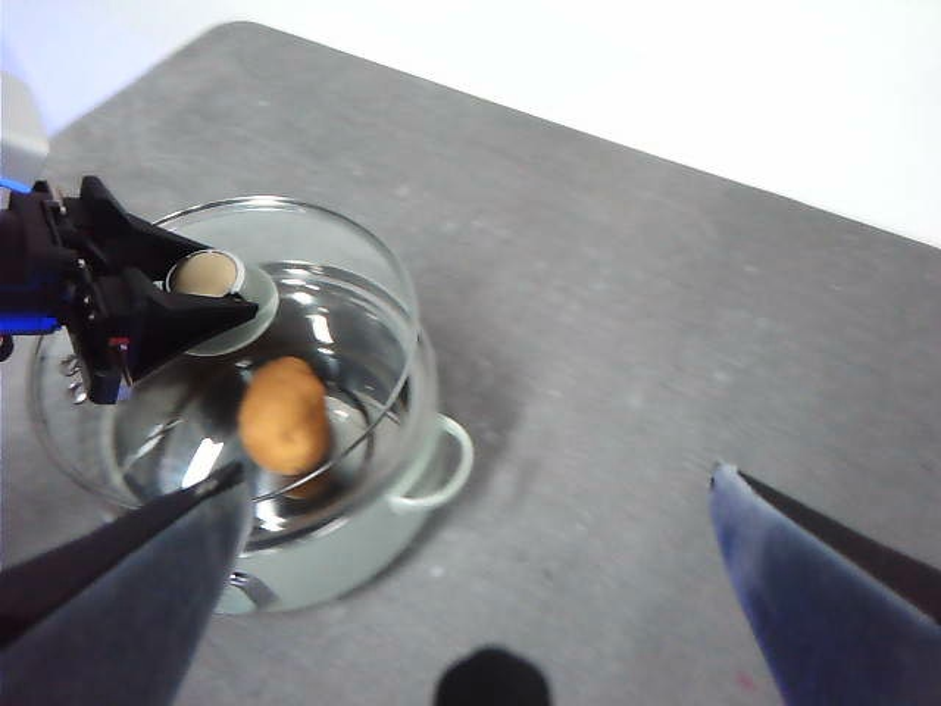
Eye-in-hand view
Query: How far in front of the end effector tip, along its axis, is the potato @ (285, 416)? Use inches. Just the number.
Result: 12.5
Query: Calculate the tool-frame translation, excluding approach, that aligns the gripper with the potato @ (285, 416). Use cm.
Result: 14.2 to the left; 14.8 down
